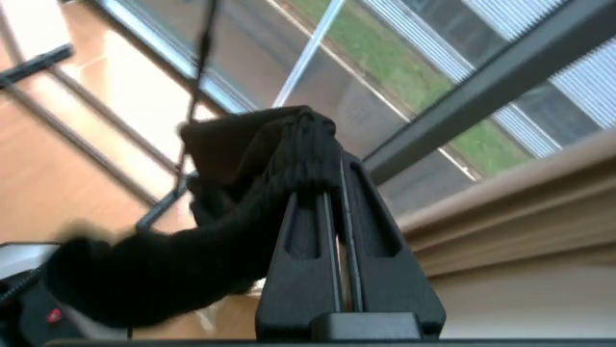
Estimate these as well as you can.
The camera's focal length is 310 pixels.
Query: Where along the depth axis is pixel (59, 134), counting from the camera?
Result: ~120 cm
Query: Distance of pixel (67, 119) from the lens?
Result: ~124 cm
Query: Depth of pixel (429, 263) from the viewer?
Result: ~115 cm
